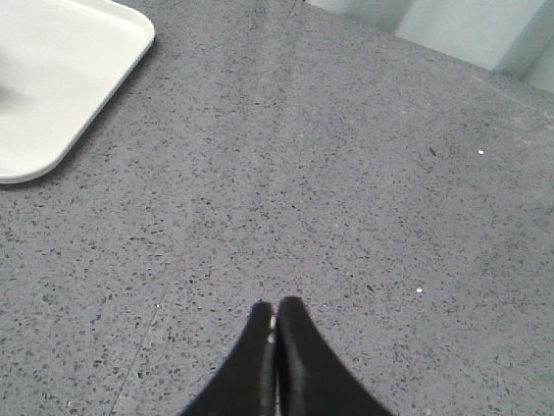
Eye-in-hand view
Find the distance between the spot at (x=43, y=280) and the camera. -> 26.5 cm
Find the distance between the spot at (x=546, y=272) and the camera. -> 36.3 cm
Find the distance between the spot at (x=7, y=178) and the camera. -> 28.9 cm
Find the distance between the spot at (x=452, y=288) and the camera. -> 33.0 cm
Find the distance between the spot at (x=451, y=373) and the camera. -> 28.8 cm
